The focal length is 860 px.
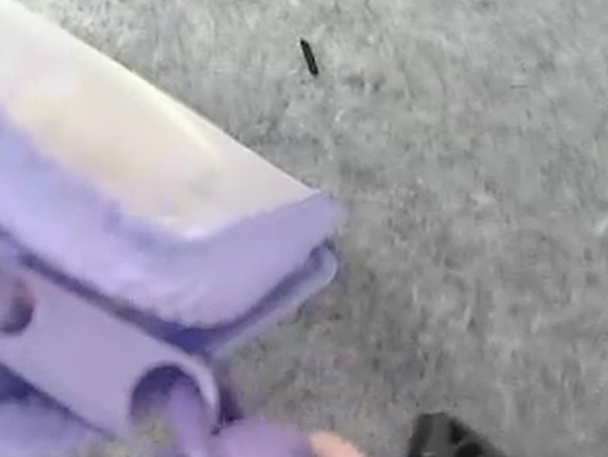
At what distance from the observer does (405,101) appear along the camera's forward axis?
278 millimetres

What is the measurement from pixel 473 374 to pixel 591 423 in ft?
0.110

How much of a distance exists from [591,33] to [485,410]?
0.407ft

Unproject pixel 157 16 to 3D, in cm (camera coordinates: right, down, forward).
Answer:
(-5.1, -7.4, 30.8)

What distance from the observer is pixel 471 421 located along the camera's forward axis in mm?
235

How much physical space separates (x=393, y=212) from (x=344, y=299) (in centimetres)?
3.1

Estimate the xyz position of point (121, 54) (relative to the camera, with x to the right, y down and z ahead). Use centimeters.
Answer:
(-6.3, -6.0, 30.4)

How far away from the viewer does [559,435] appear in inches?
9.04

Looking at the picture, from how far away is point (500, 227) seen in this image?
256mm

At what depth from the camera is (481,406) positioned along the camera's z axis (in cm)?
23.6

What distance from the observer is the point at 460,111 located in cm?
27.3

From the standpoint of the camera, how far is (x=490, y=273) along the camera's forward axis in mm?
251

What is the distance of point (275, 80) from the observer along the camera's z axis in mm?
289

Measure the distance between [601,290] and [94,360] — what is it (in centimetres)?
18.3

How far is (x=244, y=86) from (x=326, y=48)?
0.098 ft

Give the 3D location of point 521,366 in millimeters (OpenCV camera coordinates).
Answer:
(60, 38, 239)

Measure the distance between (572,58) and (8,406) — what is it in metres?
0.221

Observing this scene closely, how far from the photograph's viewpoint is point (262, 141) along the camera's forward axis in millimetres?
282
